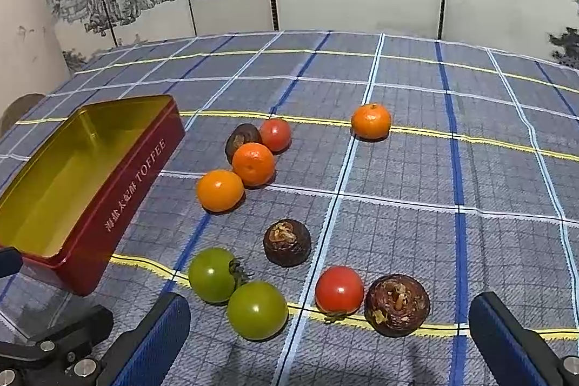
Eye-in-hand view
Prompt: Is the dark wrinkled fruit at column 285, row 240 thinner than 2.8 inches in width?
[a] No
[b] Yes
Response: b

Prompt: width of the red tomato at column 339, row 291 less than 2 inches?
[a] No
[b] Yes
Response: b

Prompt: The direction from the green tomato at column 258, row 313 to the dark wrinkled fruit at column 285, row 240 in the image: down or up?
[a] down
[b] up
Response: b

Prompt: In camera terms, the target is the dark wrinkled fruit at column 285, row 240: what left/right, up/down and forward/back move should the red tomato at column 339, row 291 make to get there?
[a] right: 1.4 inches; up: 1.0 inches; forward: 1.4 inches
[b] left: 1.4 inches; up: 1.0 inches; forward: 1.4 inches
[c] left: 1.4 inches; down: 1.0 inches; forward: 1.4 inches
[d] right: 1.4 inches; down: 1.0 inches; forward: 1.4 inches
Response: b

